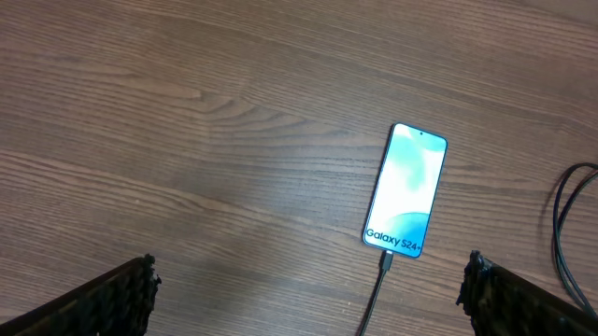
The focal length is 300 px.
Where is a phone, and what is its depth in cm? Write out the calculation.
Pixel: (395, 230)
Edges: (390, 250), (421, 130)
Apparent size = √((421 - 390)² + (250 - 130)²) = 124 px
True size ≈ 15.5 cm
Distance from the camera = focal length × true size / apparent size = 300 × 15.5 / 124 = 37.5 cm
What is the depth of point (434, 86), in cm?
40.6
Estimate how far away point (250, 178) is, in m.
0.36
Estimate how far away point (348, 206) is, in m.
0.37
